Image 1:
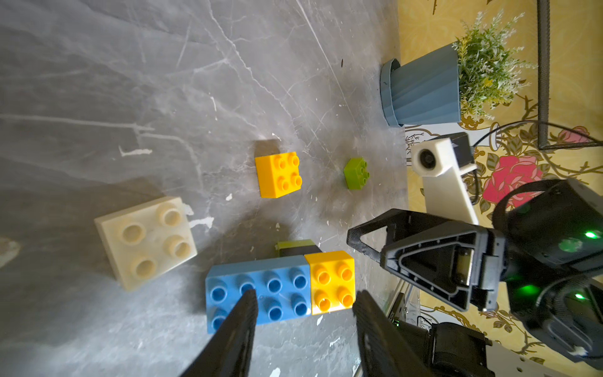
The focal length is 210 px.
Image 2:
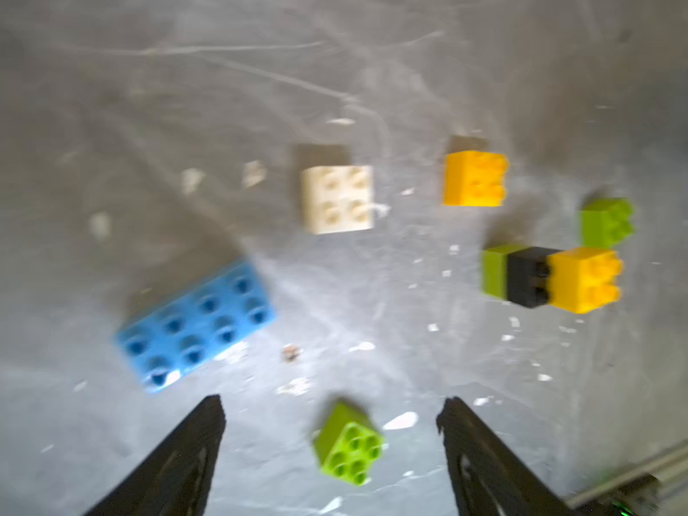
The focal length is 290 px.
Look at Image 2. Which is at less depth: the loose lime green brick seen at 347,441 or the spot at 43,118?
The spot at 43,118.
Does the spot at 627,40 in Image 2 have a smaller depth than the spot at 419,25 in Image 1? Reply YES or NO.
YES.
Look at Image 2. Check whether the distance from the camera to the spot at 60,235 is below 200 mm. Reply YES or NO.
YES.
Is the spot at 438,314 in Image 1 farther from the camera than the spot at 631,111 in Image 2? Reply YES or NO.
YES.
